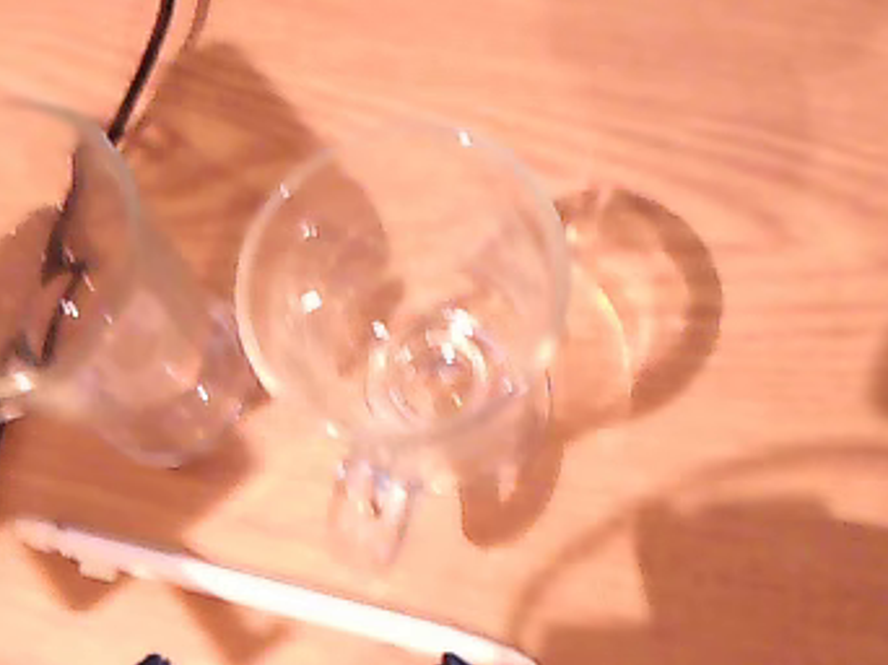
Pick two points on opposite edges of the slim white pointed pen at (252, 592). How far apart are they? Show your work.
Actual span ≈ 15.0 cm
Edge pixels: (19, 536), (531, 661)
Apparent span = √((531 − 19)² + (661 − 536)²) = 527 px
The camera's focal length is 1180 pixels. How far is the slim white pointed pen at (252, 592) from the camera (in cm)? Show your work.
Depth = focal length × actual span / apparent span = 1180 × 15.0 / 527 = 33.6 cm
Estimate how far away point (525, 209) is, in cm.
32.6
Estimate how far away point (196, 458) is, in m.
0.341
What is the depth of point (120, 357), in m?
0.346
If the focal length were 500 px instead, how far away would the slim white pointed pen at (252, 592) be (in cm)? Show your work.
Depth = focal length × actual span / apparent span = 500 × 15.0 / 527 = 14.2 cm
